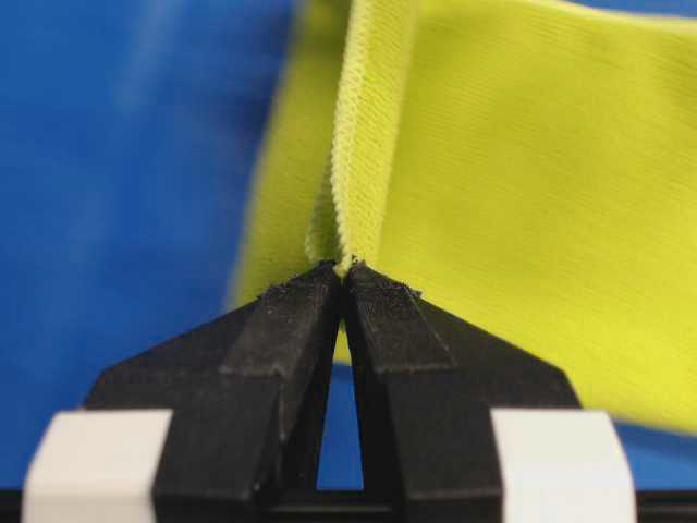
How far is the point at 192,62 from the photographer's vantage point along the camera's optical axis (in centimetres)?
22.0

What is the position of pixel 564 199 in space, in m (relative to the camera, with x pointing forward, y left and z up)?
(0.185, -0.061, 0.015)

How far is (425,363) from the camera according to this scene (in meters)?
0.094

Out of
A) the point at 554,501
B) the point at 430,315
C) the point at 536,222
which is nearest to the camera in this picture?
the point at 554,501

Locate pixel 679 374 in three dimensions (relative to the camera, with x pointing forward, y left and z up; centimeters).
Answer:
(17.2, -8.6, -2.9)

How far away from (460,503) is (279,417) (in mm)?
24

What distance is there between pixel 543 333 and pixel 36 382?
0.136 m

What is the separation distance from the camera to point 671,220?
184 millimetres

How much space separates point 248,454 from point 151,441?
0.010 m

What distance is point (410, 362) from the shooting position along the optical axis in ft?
0.310

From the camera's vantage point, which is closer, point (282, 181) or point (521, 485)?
point (521, 485)

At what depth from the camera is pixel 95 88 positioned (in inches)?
8.61

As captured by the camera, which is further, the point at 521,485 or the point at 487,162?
the point at 487,162

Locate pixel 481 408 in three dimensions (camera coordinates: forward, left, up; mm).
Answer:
(81, -17, -18)

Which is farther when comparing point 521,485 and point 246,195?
point 246,195

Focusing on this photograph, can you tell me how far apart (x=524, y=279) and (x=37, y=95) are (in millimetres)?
160

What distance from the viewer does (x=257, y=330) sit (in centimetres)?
10.6

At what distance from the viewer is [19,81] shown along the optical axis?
222 millimetres

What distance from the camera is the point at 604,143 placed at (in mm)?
190

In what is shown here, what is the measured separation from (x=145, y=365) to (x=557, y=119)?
14.1 cm

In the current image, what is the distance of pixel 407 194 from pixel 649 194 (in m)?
0.065

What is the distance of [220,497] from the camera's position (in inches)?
2.64

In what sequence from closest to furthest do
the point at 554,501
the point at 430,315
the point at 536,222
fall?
1. the point at 554,501
2. the point at 430,315
3. the point at 536,222
